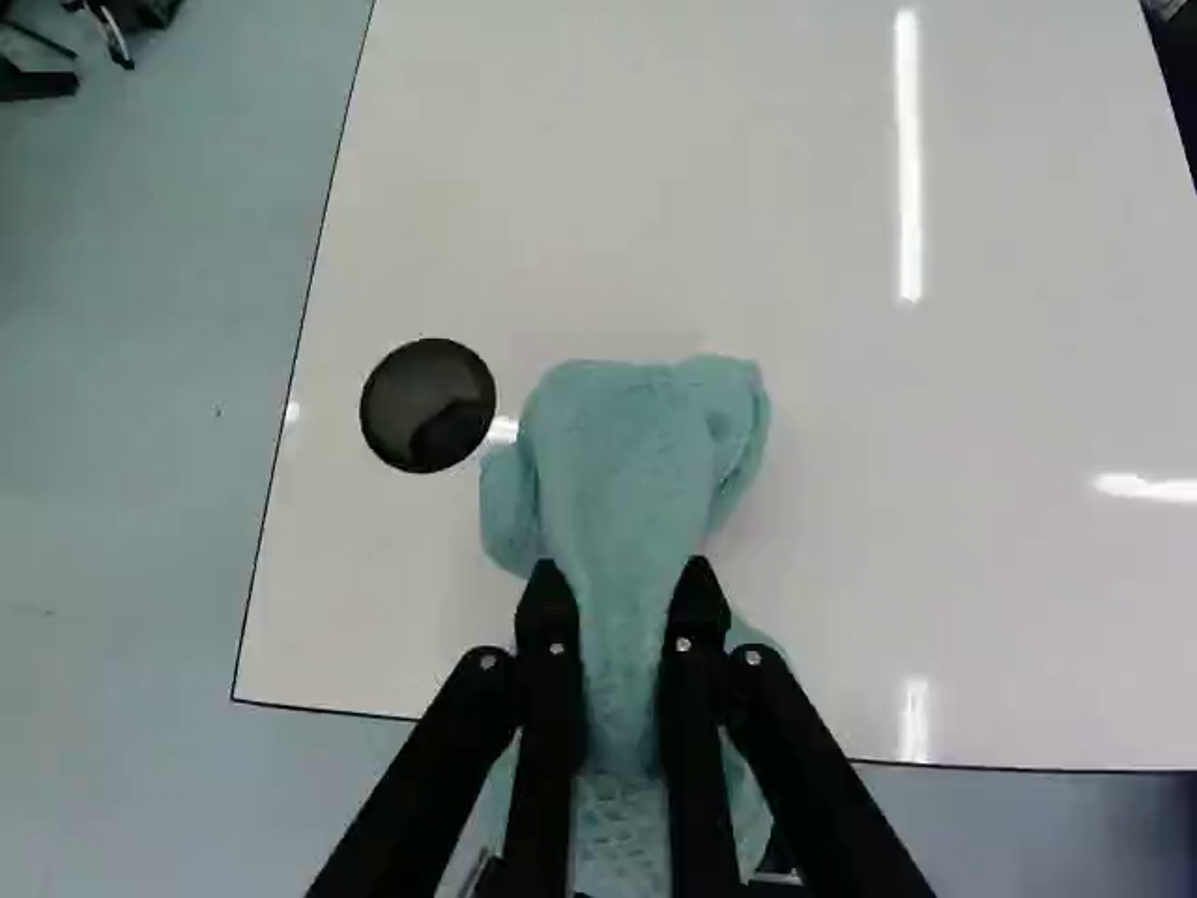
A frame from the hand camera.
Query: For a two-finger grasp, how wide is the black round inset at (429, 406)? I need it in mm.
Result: About 90mm, judging by the image.
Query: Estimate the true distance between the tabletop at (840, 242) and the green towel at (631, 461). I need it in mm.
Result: My estimate is 253mm.
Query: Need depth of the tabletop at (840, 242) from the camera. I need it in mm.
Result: Depth: 287mm.
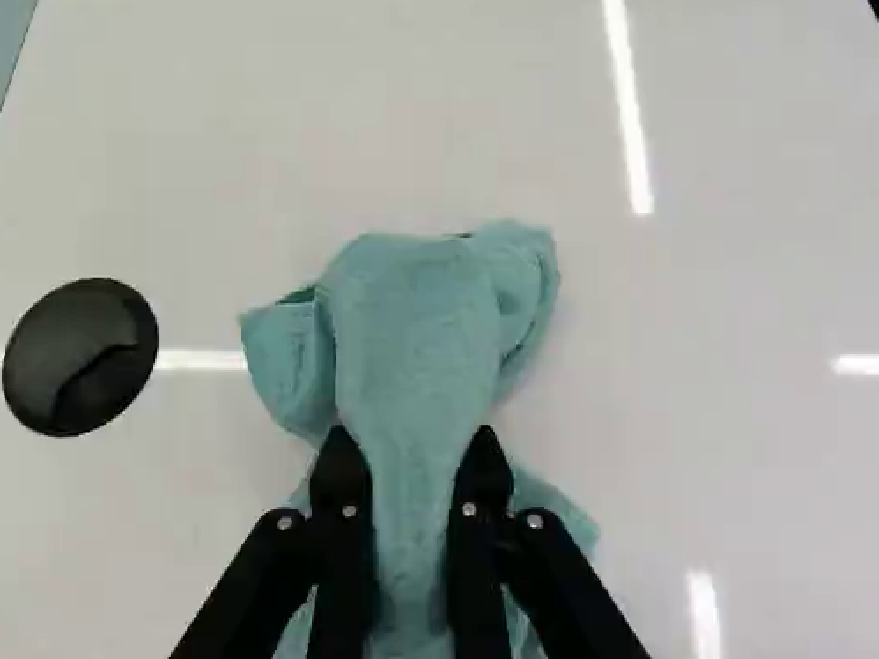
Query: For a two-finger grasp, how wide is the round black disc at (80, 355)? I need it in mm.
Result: About 91mm, judging by the image.
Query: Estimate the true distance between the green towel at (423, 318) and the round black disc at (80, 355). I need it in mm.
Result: My estimate is 207mm.
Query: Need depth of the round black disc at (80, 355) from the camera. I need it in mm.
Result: Depth: 229mm.
